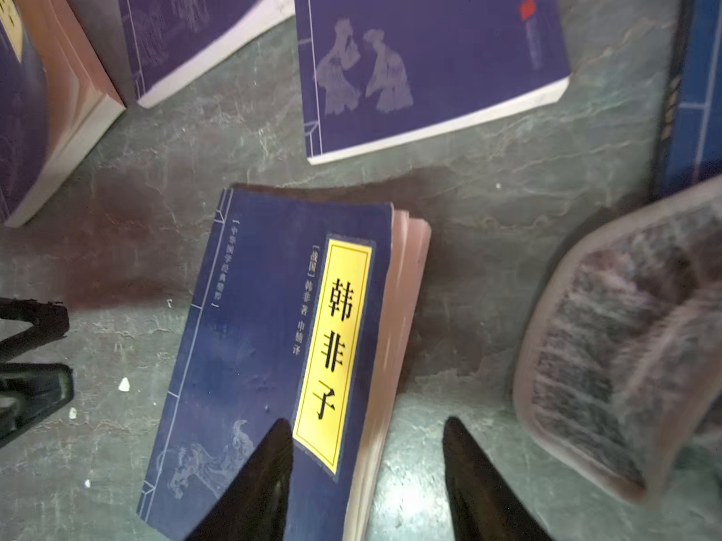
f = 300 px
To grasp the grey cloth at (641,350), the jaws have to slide right.
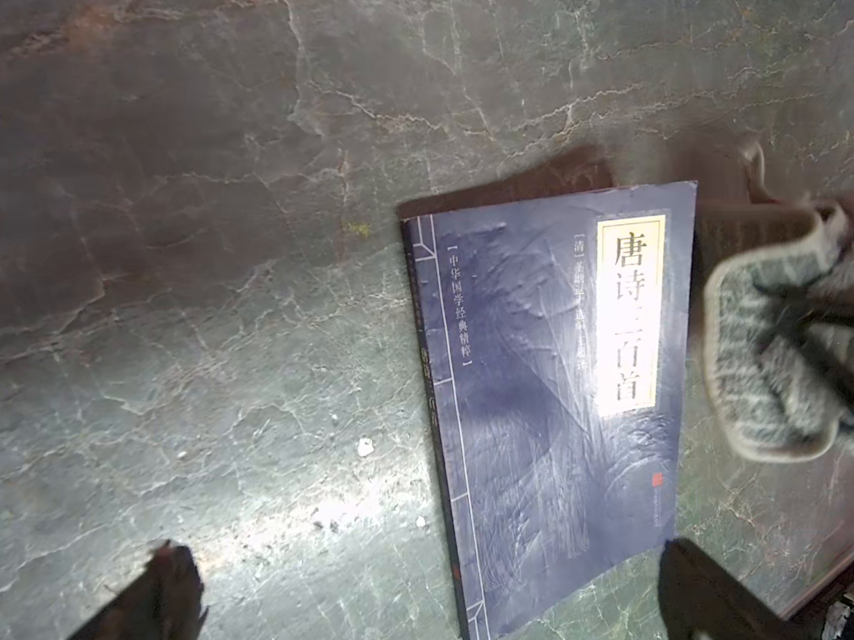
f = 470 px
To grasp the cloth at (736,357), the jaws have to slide right.
